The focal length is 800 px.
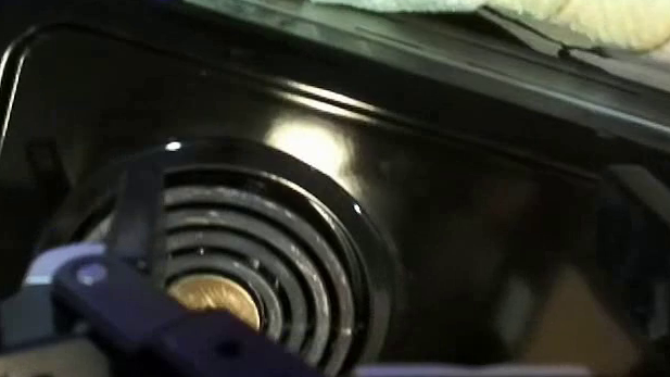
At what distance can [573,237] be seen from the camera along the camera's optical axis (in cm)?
41.4

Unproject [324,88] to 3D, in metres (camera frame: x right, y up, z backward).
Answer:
(-0.005, 0.046, -0.366)

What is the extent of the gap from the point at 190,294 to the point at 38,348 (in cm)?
28.7

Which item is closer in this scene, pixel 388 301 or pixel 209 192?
pixel 209 192

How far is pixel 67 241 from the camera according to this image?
0.379m

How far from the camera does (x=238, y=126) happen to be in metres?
0.372

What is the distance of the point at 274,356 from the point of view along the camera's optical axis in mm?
93

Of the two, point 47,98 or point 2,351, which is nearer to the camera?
point 2,351

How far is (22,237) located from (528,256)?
0.825 ft

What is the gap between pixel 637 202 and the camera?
154 millimetres

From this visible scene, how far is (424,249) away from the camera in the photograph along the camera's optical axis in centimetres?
40.9

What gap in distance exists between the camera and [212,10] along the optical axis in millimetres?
358

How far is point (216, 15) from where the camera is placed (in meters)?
0.356

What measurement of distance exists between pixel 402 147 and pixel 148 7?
0.136 metres

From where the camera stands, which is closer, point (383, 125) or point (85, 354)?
point (85, 354)

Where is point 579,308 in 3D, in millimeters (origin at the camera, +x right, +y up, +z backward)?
(122, -60, -432)

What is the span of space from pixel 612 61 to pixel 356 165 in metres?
0.159

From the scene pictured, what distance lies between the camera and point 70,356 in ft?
0.356

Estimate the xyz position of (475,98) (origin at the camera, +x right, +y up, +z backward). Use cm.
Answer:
(6.3, 4.2, -37.4)

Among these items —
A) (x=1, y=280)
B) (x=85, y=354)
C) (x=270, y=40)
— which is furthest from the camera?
(x=1, y=280)

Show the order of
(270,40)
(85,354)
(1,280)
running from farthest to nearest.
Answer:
1. (1,280)
2. (270,40)
3. (85,354)

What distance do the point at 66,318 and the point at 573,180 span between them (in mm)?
329

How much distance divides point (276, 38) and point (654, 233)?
0.235 meters
